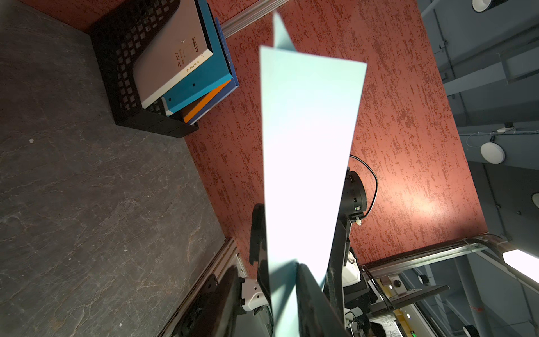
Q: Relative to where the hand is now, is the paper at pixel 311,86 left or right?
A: Right.
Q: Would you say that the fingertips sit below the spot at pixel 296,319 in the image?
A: No.
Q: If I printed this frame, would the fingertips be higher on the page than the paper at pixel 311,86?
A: No.
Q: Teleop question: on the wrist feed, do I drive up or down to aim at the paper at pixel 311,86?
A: Up.
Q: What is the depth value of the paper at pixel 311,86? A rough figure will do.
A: 6 centimetres.
